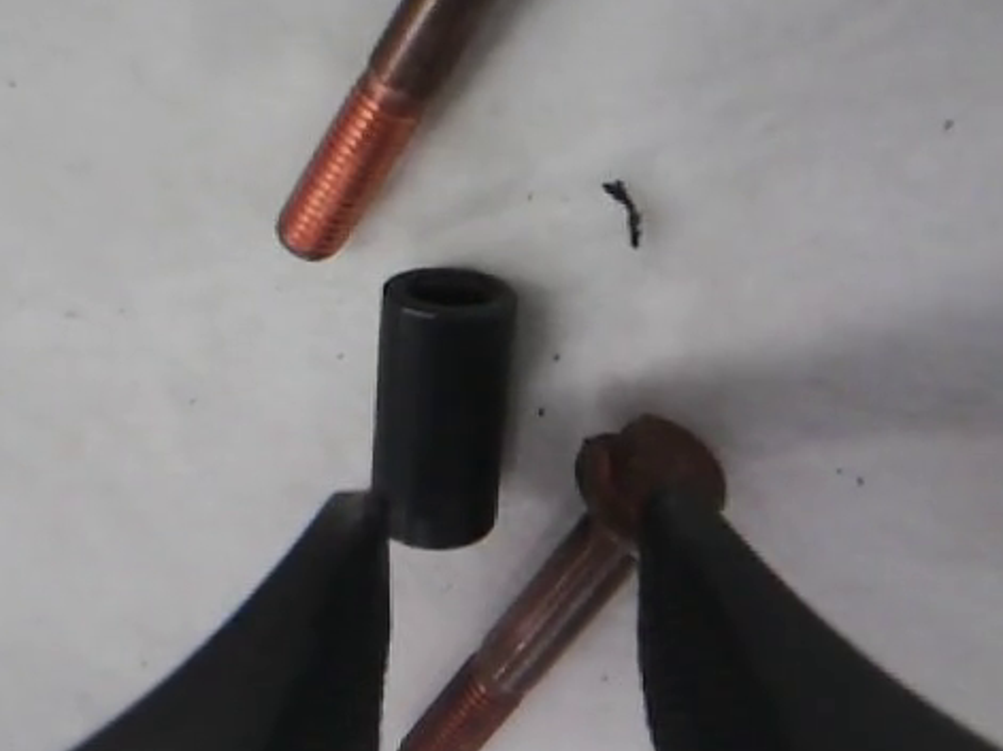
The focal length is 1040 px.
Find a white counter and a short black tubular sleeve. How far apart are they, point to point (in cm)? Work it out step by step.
White counter: at (921, 205), depth ≈ 12.7 cm
Short black tubular sleeve: at (446, 405), depth ≈ 13.6 cm
Gap across the image ≈ 6.4 cm
Depth gap = 13.6 − 12.7 = 0.9 cm
Total distance = √(gap across the image² + depth gap²) = √(6.4² + 0.9²) = 6.5 cm
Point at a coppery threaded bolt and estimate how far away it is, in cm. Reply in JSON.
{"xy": [548, 632], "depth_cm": 14.8}
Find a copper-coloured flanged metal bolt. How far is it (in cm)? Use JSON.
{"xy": [463, 15], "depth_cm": 12.6}
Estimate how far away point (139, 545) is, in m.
0.175
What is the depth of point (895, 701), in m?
0.074
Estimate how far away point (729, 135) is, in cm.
13.1
